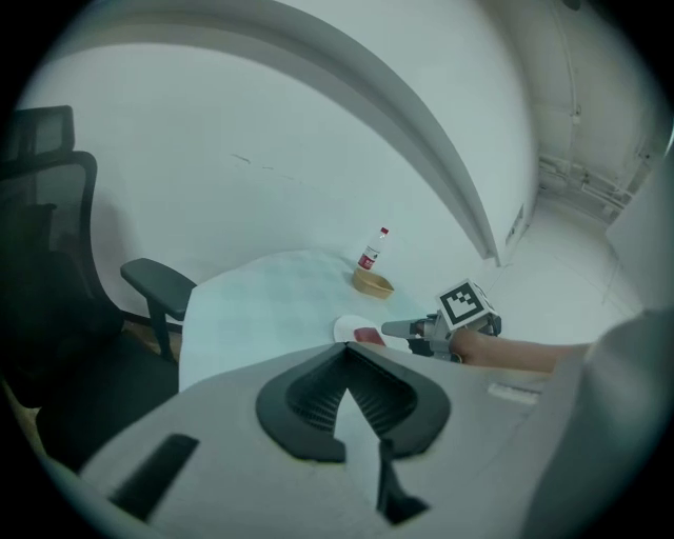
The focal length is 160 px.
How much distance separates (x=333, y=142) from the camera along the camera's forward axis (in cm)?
53.1

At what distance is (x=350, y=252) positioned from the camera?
0.831 metres

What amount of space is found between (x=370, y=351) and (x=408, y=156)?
906mm

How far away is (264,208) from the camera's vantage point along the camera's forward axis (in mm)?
566

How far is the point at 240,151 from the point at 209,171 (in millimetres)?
133

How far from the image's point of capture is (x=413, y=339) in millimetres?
252

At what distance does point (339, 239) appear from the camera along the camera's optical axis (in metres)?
0.768

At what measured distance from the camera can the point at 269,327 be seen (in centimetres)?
26.3

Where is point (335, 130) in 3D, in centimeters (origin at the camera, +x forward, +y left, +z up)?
(50.6, 1.2, 54.2)

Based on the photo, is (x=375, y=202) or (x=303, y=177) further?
(x=375, y=202)

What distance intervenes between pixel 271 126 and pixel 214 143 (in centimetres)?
20.7

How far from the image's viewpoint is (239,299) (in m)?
0.281

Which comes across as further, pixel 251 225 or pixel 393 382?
pixel 251 225

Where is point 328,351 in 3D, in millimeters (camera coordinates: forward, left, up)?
(95, 7, -54)

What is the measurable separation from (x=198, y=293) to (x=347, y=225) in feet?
2.105

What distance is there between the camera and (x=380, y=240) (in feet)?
2.168

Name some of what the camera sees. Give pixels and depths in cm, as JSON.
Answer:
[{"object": "plate", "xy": [345, 330], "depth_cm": 34.9}, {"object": "meat", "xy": [368, 336], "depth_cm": 35.7}]

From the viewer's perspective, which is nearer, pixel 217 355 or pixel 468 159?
pixel 217 355
